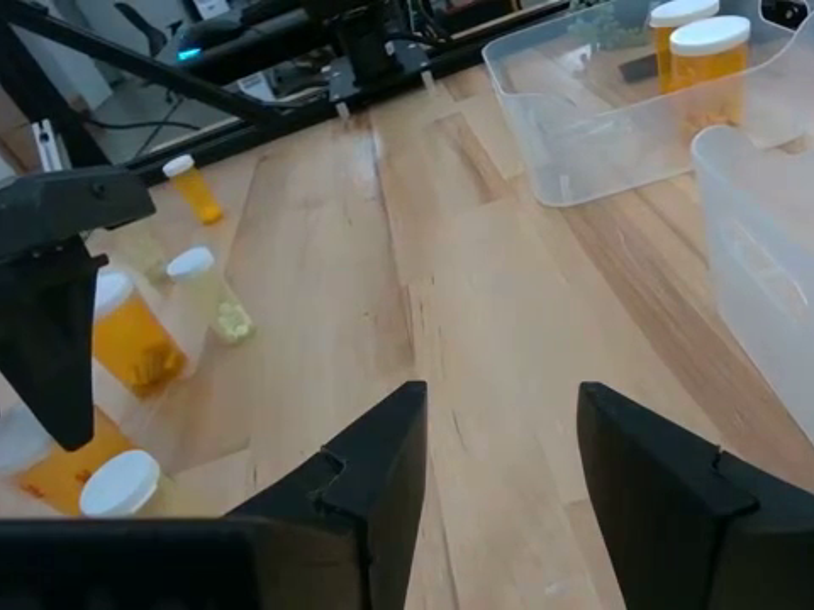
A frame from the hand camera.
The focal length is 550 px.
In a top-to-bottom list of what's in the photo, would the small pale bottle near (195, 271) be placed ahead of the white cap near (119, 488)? Yes
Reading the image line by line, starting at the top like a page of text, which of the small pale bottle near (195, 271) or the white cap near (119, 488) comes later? The white cap
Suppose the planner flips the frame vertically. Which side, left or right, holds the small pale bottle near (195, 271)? Left
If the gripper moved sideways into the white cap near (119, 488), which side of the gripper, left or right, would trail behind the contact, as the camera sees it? Right
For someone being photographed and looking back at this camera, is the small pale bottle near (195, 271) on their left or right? Right
